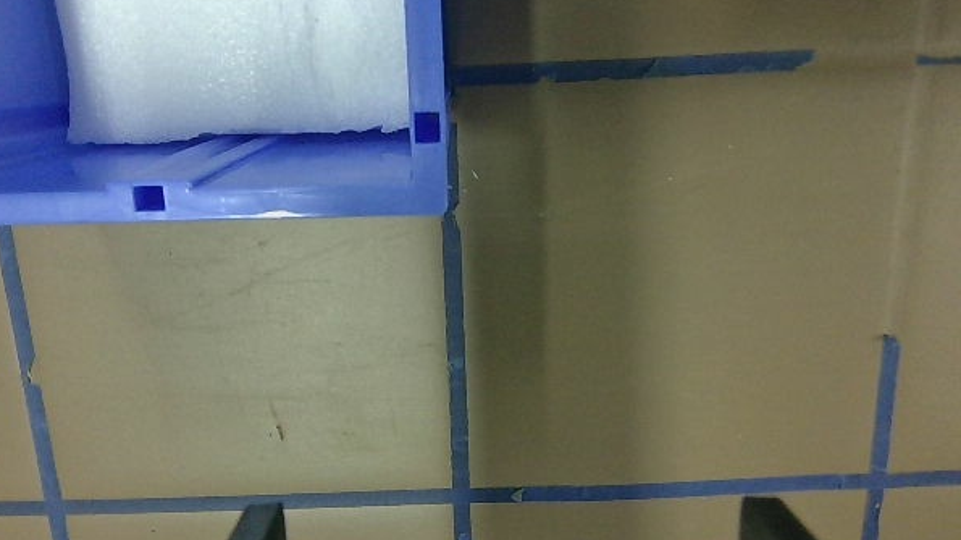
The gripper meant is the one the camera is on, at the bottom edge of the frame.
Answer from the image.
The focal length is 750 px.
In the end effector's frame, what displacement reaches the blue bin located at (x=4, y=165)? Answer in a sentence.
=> You'd move 19.7 cm to the left, 7.5 cm up and 15.6 cm forward.
